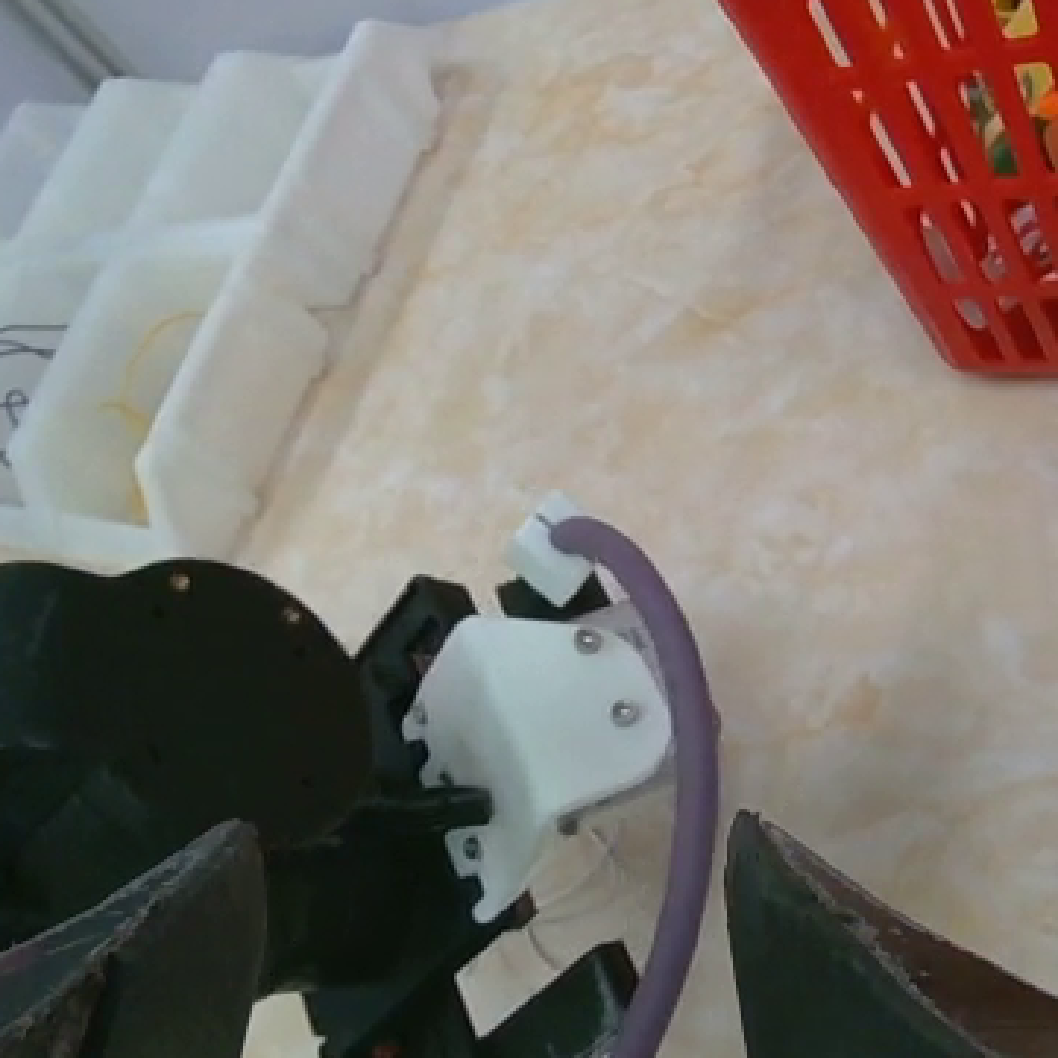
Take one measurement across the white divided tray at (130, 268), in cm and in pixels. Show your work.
Actual size ≈ 32.6 cm
Opposite edges: (8, 543), (239, 53)
Size in the image = √((239 − 8)² + (543 − 53)²) = 542 px
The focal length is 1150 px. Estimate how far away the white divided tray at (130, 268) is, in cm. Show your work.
Depth = focal length × actual size ÷ size in the image = 1150 × 32.6 ÷ 542 = 69.2 cm
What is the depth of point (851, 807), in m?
0.398
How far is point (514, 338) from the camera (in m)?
0.579
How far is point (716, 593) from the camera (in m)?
0.460
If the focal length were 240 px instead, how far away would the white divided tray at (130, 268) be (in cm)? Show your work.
Depth = focal length × actual size ÷ size in the image = 240 × 32.6 ÷ 542 = 14.4 cm
